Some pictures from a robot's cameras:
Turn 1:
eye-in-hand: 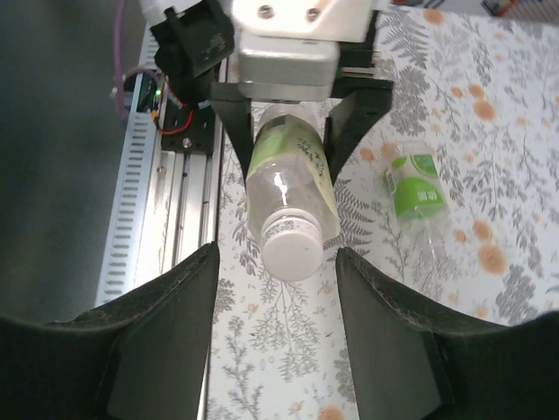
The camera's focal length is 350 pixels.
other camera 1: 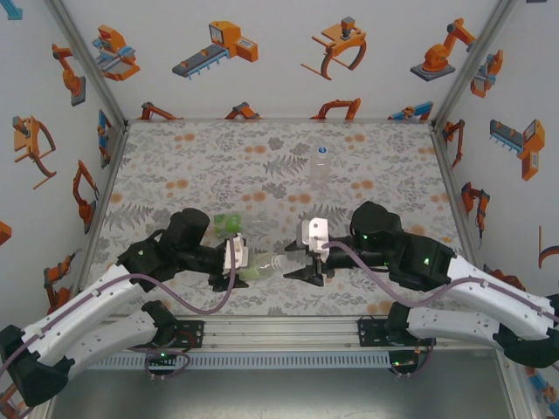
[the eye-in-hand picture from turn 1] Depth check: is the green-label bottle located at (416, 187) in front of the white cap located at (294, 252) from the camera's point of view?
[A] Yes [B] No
B
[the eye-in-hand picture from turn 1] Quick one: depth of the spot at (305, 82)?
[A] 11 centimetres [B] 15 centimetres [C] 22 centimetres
B
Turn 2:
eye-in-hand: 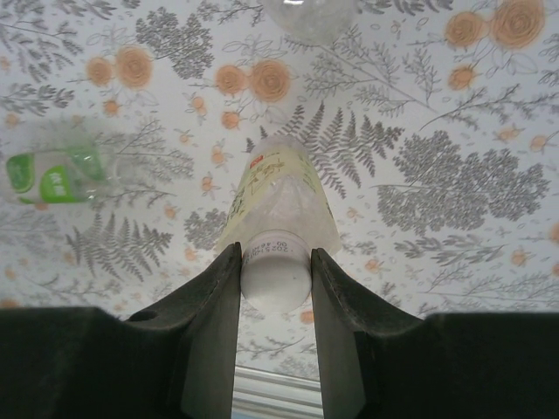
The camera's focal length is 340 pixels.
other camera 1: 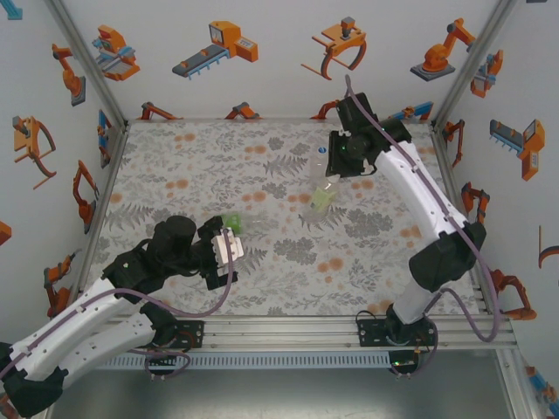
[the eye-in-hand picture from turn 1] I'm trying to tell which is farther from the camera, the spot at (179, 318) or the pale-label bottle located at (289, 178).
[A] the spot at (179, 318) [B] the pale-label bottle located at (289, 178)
B
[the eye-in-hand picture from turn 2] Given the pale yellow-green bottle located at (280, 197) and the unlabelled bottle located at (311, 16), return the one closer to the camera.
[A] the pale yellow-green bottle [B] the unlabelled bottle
A
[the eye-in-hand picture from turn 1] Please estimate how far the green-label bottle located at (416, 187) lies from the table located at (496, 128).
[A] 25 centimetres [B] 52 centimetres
A
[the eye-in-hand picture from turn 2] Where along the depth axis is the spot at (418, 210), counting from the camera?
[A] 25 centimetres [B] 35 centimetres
B
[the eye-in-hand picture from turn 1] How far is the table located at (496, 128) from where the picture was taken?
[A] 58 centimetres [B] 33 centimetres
A
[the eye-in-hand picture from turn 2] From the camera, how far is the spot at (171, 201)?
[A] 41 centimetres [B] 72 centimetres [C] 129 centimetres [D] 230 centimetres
A
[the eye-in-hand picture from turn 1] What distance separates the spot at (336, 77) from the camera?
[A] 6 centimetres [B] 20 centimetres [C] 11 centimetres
B
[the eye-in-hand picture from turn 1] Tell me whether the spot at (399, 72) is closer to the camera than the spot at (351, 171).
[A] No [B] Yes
A
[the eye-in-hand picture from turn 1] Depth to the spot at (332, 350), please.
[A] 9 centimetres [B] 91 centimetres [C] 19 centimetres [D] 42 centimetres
D
